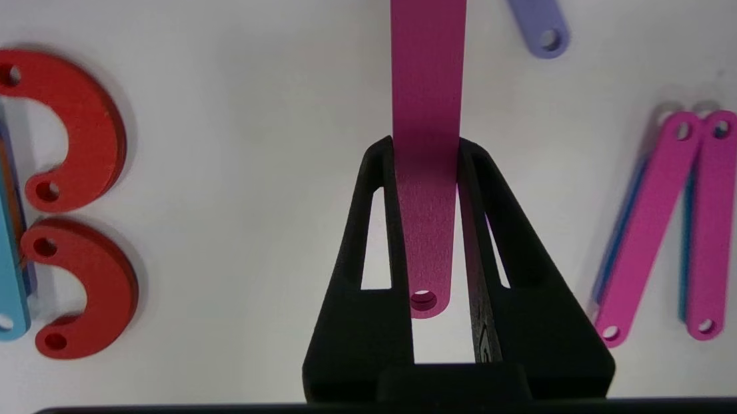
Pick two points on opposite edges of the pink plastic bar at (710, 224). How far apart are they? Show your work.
Physical size ~ 2.1 cm
Endpoints: (692, 223), (731, 227)
Apparent size = sqrt((731 - 692)**2 + (227 - 223)**2) = 39 px
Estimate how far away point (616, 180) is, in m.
0.219
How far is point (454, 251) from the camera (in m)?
0.216
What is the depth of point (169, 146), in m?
0.197
